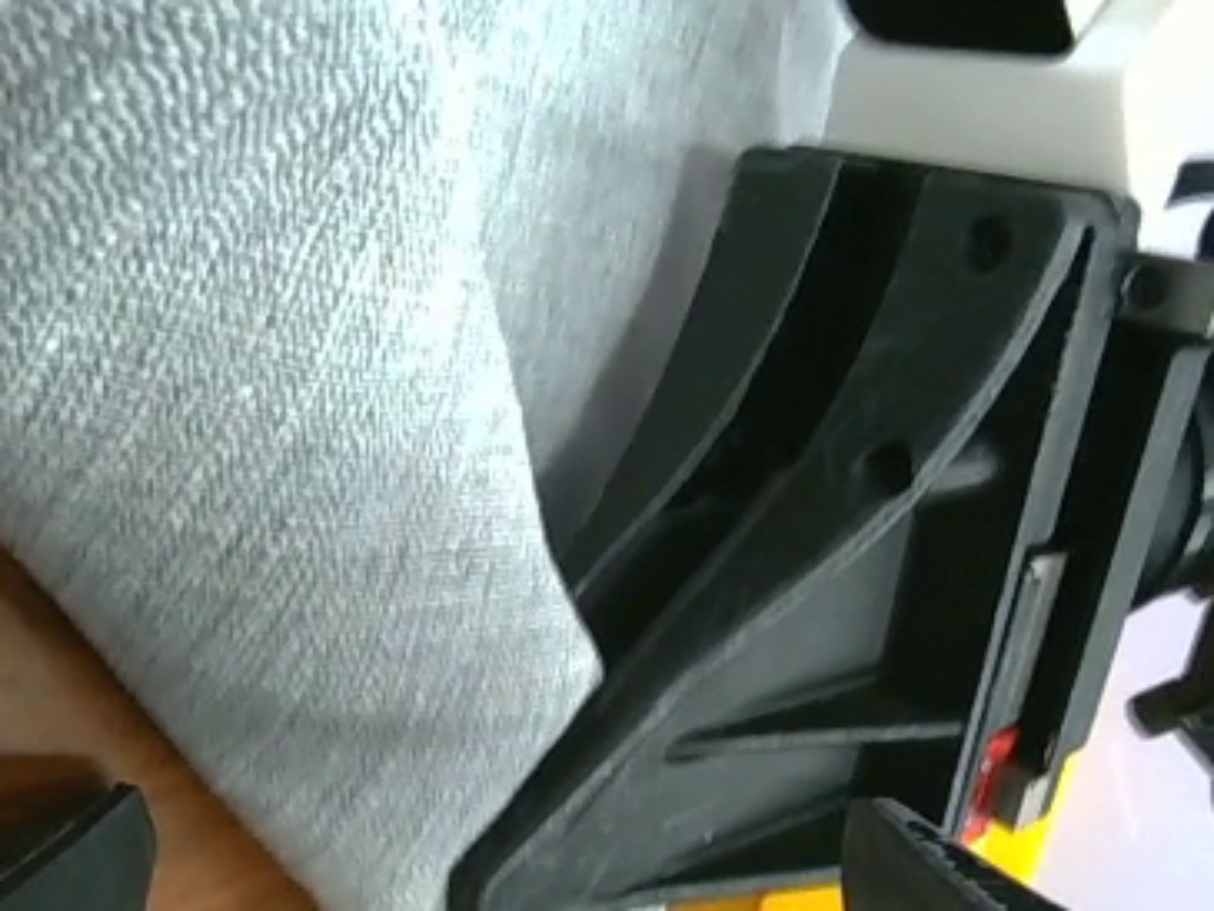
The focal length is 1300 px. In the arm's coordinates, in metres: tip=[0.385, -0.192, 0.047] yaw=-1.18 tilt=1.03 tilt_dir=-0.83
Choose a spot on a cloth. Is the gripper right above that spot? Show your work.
Cloth: pixel (241, 164)
Going straight down, the gripper lands at: (412, 789)
Error right in the picture ~ -0.018 m
Error up in the picture ~ 0.074 m
Picture right, in the arm's axes = (cos(yaw), sin(yaw)) = (cos(-1.18), sin(-1.18)) = (0.381, -0.925)
Picture up, in the arm's axes = (-sin(yaw), cos(yaw)) = (0.925, 0.381)
Move = error right * picture right + error up * picture up = -0.018 * (0.381, -0.925) + 0.074 * (0.925, 0.381) = (0.062, 0.045) m
Goal = tip + move = (0.385, -0.192) + (0.062, 0.045) = (0.447, -0.147) m
Length of the move = sqrt(0.062**2 + 0.045**2) = 0.077 m
Lined up (within 0.02 m)? 0.077 >= 0.02, so no
